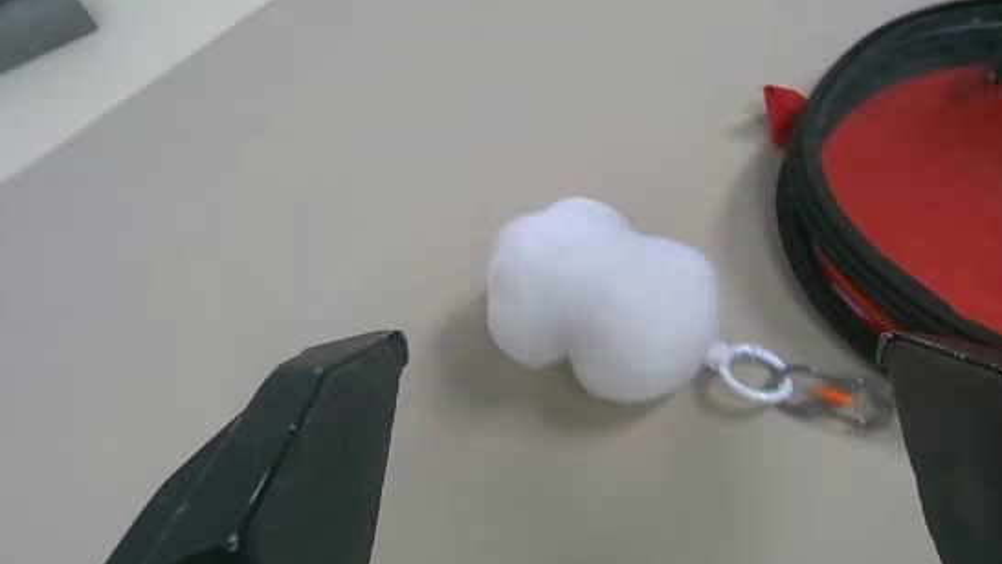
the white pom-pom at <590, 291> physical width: 4.2 cm.
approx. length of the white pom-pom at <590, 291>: 6.5 cm.
